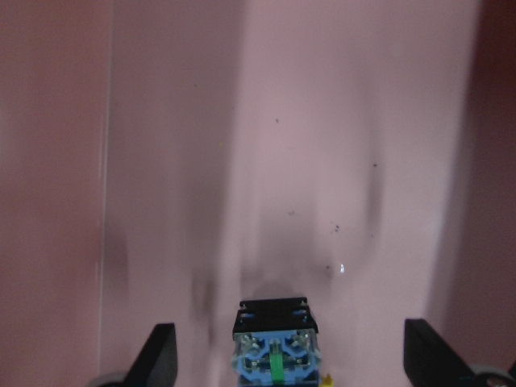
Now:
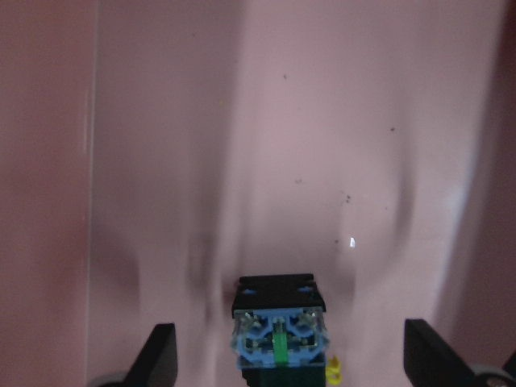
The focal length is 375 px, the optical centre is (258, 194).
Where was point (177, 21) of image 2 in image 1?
[180, 74]
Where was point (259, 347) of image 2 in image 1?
[257, 366]
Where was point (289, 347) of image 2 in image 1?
[284, 367]
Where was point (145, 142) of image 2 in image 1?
[152, 180]
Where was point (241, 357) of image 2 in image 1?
[241, 377]
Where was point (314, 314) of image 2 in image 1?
[306, 336]
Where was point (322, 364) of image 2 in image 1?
[316, 382]
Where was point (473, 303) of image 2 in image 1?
[456, 322]
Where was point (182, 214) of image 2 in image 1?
[186, 244]
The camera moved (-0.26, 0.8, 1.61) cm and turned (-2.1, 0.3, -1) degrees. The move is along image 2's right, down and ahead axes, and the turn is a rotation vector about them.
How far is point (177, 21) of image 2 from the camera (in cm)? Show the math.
In image 1: (180, 74)
Lens distortion: small
Without the rotation = (180, 74) rotated by (2.1, -0.3, 1) degrees = (179, 57)
Parallax in y = 57 − 21 = 36 px
Pixels from centre = 57 − 194 = -137 px
Depth = (focal length × move down − pixels from centre × move ahead) ÷ parallax = (375 × 0.8 − (-137) × 1.61) ÷ 36 = (300 − (-220.57)) ÷ 36 = 520.57 ÷ 36 = 14.5 cm
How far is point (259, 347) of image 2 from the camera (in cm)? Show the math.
In image 1: (257, 366)
Lens distortion: small
Without the rotation = (257, 366) rotated by (2.1, -0.3, 1) degrees = (252, 350)
Parallax in x = 252 − 259 = -7 px, too small to triangulate
Depth ≈ 14.1 cm
